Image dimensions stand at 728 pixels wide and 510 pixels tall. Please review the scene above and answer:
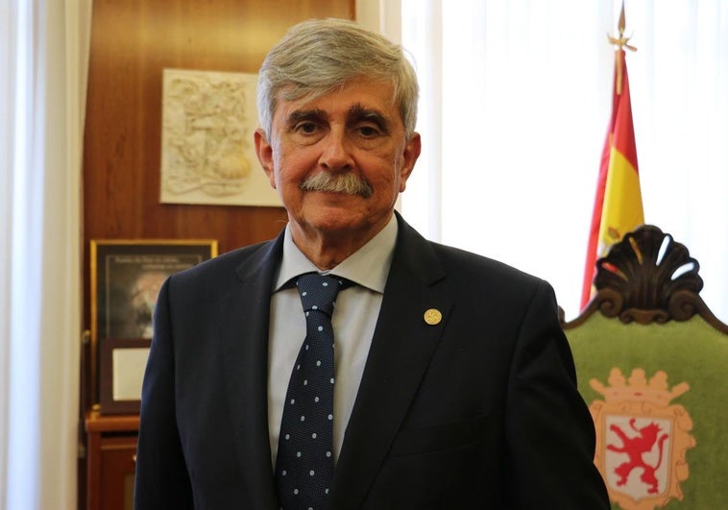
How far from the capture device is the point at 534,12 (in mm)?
4035

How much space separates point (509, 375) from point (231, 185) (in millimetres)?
2523

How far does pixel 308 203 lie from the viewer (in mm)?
1481

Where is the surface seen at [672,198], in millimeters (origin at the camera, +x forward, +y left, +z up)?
(4152, -1367, 251)

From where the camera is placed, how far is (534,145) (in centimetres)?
402

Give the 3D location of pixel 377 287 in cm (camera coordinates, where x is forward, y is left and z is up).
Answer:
(152, -2, -5)

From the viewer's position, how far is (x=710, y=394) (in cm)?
227

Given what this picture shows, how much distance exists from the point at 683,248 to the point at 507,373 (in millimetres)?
1030

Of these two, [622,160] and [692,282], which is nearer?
[692,282]

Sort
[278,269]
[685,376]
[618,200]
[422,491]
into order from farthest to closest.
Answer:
[618,200], [685,376], [278,269], [422,491]

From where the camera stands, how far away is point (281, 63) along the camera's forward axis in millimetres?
1492

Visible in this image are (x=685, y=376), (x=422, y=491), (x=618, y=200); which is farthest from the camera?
(x=618, y=200)

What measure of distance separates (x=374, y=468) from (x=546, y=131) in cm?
292

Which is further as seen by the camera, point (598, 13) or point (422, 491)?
point (598, 13)

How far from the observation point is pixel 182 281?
1.65 metres

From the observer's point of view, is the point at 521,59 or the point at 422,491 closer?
the point at 422,491

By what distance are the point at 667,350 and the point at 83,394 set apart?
2202 millimetres

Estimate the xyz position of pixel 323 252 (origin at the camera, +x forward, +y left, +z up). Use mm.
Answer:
(1539, 67, 5)

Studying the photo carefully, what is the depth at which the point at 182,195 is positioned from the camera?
3.73 m

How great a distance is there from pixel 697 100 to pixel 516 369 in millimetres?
3176

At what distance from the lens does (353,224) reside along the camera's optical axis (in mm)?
1473

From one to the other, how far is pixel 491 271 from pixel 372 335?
22 centimetres

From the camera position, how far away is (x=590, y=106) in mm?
4066
